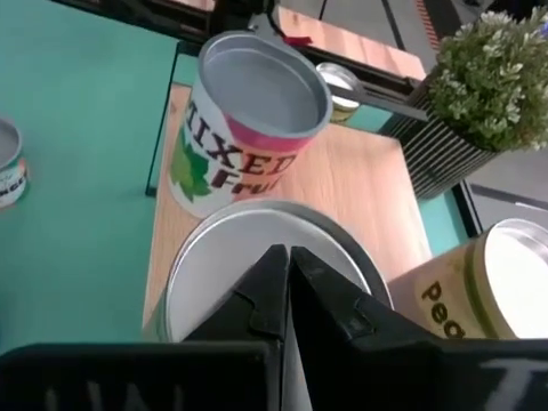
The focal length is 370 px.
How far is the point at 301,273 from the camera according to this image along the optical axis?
87mm

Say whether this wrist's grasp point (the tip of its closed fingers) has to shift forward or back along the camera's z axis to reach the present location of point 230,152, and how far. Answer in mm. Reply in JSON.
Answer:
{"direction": "forward", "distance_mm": 53}

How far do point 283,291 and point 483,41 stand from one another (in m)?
0.420

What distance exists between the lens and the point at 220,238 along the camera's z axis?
0.408 feet

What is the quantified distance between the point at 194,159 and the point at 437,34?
10.145 feet

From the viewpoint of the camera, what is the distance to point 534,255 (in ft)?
0.517

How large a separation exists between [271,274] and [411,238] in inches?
8.37

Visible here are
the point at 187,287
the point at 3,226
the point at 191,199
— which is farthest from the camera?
the point at 3,226

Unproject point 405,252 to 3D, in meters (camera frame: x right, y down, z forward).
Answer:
(0.092, 0.033, 0.264)

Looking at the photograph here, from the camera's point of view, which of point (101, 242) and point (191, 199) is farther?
point (101, 242)

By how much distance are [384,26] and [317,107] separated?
2688 mm

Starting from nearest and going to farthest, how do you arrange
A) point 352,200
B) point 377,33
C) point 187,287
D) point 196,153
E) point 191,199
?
1. point 187,287
2. point 196,153
3. point 191,199
4. point 352,200
5. point 377,33

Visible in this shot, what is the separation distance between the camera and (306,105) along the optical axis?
0.576 feet

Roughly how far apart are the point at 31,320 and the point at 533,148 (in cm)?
52.3

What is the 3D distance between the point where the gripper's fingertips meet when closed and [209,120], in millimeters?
79

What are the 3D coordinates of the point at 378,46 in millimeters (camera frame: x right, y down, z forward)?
(192, -294, 690)

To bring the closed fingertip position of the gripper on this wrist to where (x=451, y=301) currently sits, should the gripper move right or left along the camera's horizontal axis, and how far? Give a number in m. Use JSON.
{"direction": "right", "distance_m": 0.065}

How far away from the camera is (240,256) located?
12.3cm

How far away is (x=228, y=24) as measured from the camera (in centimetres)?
46.7

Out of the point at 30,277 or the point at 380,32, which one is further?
the point at 380,32

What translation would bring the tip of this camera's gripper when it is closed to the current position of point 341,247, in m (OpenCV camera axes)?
(0.019, -0.003, 0.028)

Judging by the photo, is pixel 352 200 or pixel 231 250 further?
pixel 352 200

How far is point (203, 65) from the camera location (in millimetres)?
157

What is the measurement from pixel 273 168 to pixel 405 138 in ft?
1.143

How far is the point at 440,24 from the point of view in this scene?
111.51 inches

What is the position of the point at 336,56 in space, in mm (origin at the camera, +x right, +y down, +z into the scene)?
(99, -240, 601)

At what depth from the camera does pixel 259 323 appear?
64 mm
